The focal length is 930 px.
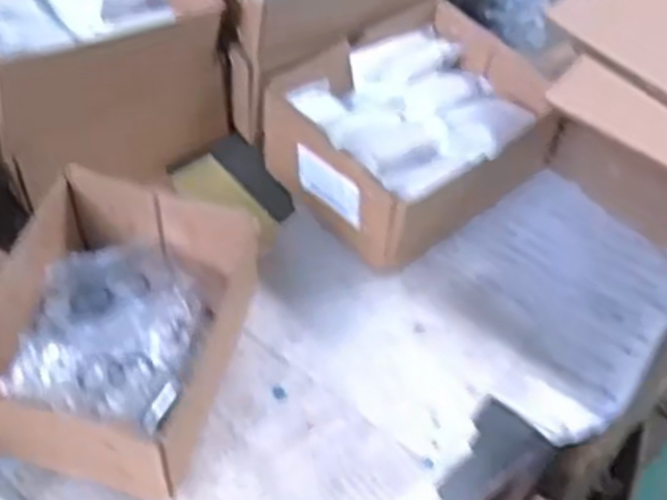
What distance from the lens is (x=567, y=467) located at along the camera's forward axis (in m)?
0.912

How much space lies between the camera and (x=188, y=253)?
66.9 centimetres

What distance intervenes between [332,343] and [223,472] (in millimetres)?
124

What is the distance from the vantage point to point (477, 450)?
2.116 ft

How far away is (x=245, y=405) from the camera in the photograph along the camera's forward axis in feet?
2.140

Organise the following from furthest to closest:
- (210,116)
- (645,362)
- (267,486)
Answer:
(210,116) > (645,362) > (267,486)

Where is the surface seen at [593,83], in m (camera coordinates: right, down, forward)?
(0.187, -0.120, 0.674)

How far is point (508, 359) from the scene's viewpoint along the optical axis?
68.1cm

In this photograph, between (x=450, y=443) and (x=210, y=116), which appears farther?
(x=210, y=116)

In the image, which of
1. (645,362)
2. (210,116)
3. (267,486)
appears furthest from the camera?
(210,116)

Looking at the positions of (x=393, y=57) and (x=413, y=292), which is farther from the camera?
(x=393, y=57)

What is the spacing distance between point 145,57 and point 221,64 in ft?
0.202

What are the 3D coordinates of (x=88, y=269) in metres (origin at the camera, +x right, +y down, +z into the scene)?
(-0.174, 0.014, 0.656)

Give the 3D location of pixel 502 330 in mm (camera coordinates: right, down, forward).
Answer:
(126, 60, 693)

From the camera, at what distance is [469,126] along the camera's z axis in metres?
0.739

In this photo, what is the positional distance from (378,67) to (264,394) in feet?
0.964

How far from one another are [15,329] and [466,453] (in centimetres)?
31.6

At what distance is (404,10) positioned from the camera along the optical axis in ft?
2.552

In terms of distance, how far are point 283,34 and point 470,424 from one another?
323 millimetres

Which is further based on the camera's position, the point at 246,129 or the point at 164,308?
the point at 246,129

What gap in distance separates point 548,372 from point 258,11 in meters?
0.340

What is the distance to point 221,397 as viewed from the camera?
65.4 cm

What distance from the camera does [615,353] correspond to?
0.691 meters
